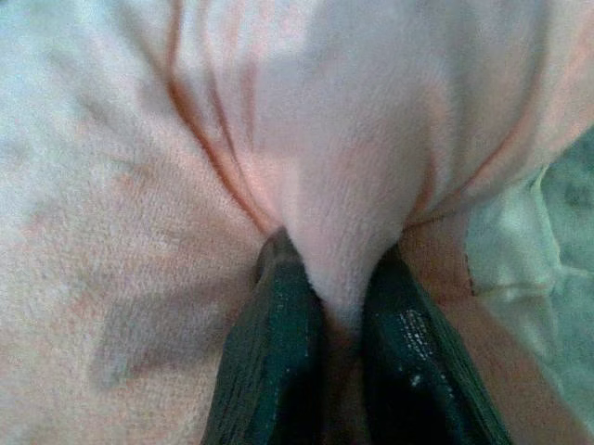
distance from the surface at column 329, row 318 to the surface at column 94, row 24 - 10 cm
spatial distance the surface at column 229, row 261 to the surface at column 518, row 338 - 7 cm
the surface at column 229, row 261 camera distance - 9 cm
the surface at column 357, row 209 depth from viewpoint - 6 cm
